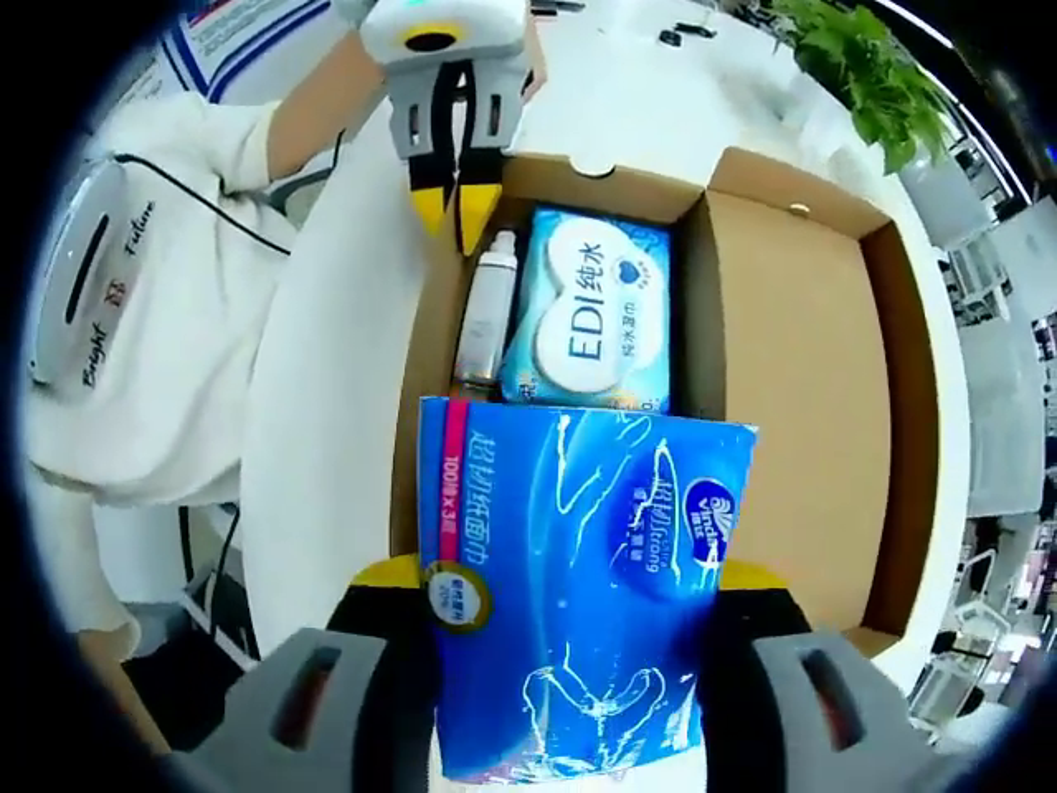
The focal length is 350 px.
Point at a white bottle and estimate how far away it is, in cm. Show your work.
Location: (484, 314)
Edges: (465, 308), (509, 316)
Span in the image = √((509 - 465)² + (316 - 308)²) = 45 px
True span ≈ 2.9 cm
Distance from the camera = focal length · true span / span in the image = 350 · 2.9 / 45 = 22.6 cm
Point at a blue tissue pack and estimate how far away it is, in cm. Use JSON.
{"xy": [578, 562], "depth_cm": 7.1}
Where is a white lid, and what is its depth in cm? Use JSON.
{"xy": [598, 314], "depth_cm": 18.7}
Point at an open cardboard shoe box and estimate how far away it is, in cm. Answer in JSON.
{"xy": [433, 357], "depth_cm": 17.7}
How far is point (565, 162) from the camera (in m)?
0.173
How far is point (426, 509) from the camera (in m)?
0.074
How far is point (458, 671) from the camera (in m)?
0.065
